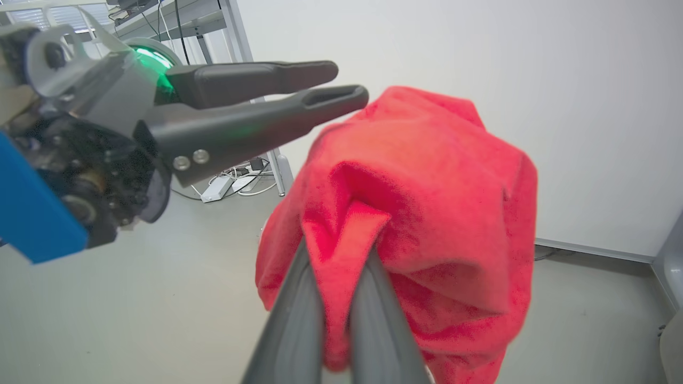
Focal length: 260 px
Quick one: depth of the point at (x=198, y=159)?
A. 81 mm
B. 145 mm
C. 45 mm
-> A.
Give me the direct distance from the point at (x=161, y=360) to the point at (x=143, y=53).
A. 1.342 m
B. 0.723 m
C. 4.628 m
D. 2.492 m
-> B.
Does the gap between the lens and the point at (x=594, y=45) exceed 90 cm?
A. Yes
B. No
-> B.
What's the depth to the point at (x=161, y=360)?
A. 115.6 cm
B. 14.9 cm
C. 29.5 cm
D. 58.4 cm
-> D.
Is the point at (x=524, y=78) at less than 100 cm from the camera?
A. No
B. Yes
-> B.
